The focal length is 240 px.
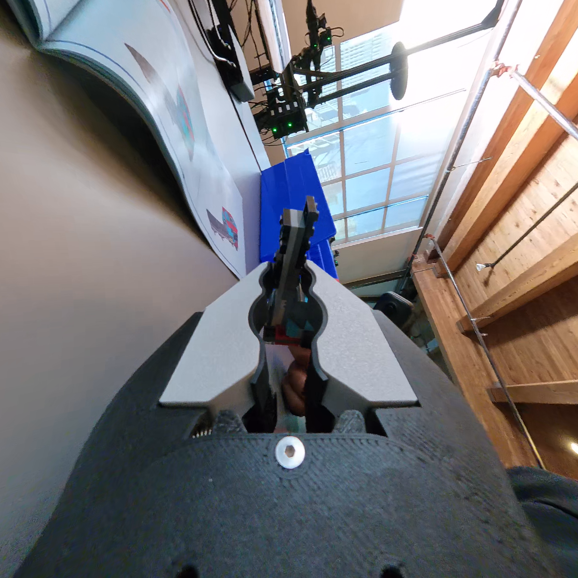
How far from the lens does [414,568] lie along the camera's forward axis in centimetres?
3.7

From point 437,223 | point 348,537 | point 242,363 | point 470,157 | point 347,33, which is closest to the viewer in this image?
point 348,537

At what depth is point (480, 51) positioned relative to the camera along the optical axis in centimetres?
229.2

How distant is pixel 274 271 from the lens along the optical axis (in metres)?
0.128

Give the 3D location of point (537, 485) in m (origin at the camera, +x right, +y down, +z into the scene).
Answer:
(0.249, 0.197, 0.243)

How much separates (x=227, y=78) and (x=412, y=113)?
129.32 inches

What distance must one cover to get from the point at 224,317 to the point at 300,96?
1645mm

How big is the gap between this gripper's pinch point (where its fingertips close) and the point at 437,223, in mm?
5272

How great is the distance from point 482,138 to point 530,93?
3.399ft

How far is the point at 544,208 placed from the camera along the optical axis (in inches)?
109.99

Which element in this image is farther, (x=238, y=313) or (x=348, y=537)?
(x=238, y=313)

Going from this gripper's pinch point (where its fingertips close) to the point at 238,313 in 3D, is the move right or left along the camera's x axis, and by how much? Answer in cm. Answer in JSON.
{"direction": "left", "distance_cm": 2.0}

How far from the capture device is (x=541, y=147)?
2532 mm

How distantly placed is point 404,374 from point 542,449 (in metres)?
5.453

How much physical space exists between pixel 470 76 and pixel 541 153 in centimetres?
113.6

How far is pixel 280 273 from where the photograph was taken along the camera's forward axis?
5.00 inches

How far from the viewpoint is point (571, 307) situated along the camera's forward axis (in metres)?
2.718

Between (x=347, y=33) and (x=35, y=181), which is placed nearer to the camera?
(x=35, y=181)

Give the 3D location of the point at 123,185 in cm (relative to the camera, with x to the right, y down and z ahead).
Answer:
(-7.8, -4.9, 11.4)

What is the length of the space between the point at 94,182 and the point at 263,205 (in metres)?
0.319

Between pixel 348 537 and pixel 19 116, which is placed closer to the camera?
pixel 348 537

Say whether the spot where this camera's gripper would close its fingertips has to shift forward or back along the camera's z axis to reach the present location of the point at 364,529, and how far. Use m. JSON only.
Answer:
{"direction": "back", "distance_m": 0.112}

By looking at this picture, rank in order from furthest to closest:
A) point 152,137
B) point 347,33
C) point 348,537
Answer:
1. point 347,33
2. point 152,137
3. point 348,537

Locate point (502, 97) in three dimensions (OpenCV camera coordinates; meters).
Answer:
(2.269, -2.041, 2.579)

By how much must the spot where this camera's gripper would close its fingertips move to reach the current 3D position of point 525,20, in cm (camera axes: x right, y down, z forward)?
(199.0, -224.8, 188.9)

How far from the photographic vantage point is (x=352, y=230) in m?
4.589

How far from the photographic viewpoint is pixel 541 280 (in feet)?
8.791
